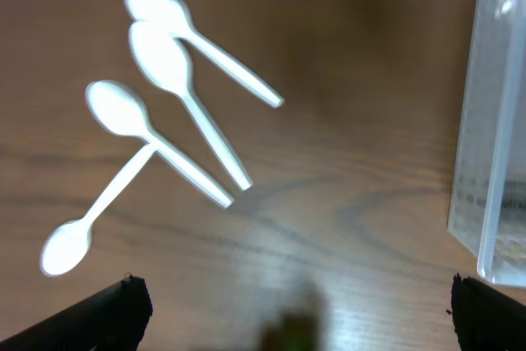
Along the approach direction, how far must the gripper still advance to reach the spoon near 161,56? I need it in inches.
Roughly 9.1 inches.
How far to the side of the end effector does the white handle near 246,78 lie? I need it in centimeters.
4.4 centimeters to the left.
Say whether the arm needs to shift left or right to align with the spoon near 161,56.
The spoon near 161,56? left.
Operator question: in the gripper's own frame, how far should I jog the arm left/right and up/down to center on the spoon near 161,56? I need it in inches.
Move 4.7 inches to the left and 1.8 inches up.
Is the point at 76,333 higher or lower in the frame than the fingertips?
The point at 76,333 is lower in the frame.
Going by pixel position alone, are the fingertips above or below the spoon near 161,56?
The fingertips appear below the spoon near 161,56 in the image.
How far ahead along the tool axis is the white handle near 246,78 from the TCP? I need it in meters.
Approximately 0.226 meters.
